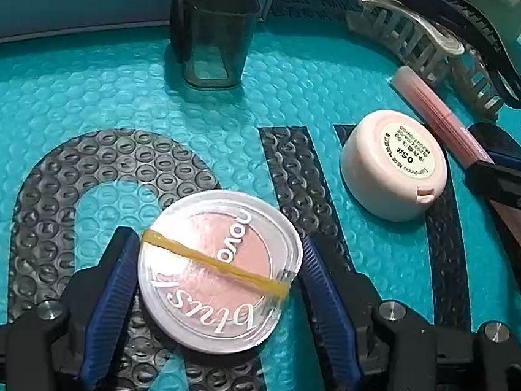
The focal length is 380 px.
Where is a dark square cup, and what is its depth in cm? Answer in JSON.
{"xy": [216, 28], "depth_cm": 14.9}
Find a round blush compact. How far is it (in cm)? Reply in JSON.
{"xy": [219, 270], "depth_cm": 11.1}
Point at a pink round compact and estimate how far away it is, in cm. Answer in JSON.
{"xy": [394, 163], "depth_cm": 14.1}
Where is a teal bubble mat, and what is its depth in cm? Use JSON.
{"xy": [5, 105], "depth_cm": 15.2}
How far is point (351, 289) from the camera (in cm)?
8.6
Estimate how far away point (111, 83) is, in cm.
17.0
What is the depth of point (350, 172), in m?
0.15
